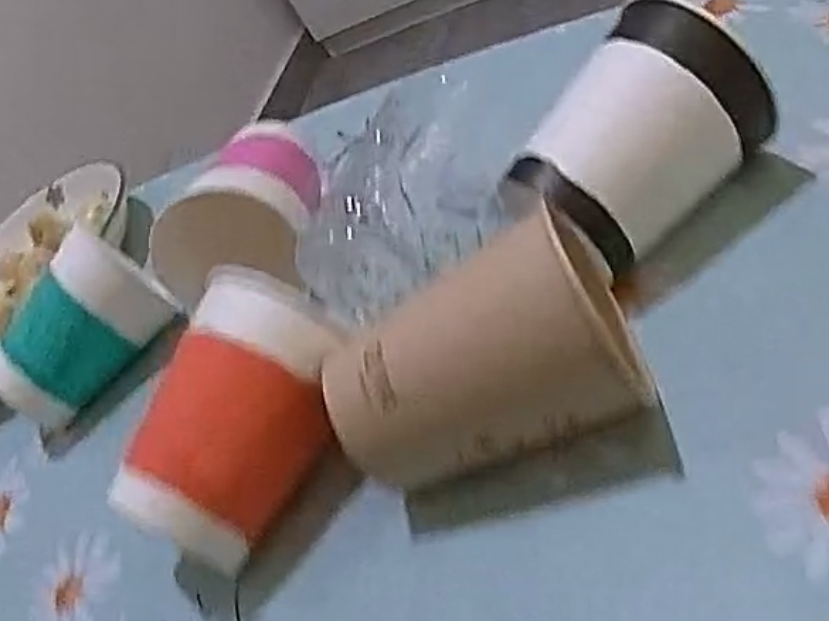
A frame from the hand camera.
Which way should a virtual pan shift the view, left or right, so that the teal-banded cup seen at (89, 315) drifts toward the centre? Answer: Left
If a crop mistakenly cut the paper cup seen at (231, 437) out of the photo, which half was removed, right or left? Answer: Left
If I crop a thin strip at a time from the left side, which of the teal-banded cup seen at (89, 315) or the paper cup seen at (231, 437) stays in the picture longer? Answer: The paper cup
